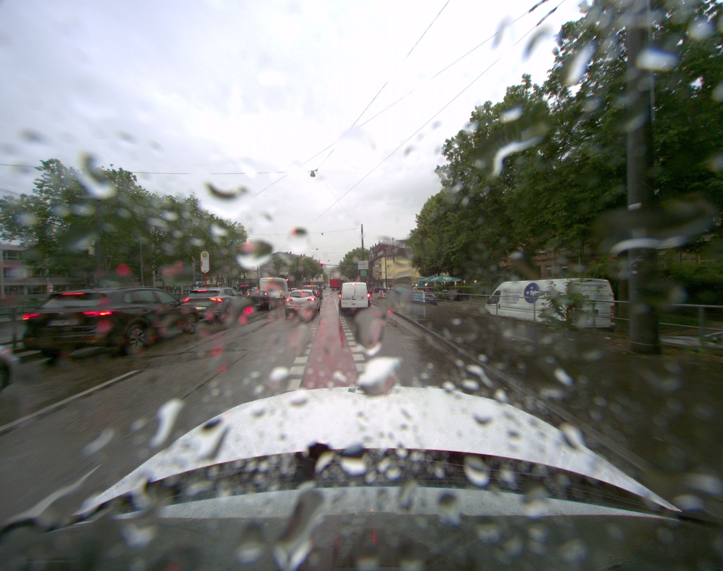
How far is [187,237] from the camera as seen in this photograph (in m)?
45.3

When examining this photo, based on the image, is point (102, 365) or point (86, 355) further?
point (86, 355)

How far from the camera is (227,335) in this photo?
881cm

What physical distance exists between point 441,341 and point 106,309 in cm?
799

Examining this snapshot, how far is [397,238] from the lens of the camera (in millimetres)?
44942

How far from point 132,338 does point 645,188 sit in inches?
449

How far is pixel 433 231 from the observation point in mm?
24660

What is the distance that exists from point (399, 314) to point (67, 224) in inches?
1781

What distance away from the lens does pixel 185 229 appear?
46.1m

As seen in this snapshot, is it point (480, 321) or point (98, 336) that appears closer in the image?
point (98, 336)

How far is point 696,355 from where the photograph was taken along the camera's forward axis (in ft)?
15.6

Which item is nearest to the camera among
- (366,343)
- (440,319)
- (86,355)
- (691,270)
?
(86,355)

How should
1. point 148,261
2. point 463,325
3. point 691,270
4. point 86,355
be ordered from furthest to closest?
1. point 148,261
2. point 691,270
3. point 463,325
4. point 86,355

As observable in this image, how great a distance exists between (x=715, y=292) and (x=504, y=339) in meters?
18.1

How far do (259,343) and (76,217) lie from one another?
4745 centimetres

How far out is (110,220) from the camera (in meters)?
42.6

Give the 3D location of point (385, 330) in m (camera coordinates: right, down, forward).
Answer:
(0.66, 1.57, 9.22)

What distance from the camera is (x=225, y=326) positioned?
11.6 m

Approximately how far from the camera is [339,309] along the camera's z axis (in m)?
13.8

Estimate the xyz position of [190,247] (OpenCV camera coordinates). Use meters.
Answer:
(-31.18, -6.36, 47.89)

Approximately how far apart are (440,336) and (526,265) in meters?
37.0

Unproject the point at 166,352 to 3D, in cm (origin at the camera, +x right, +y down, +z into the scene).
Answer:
(-502, 170, 680)
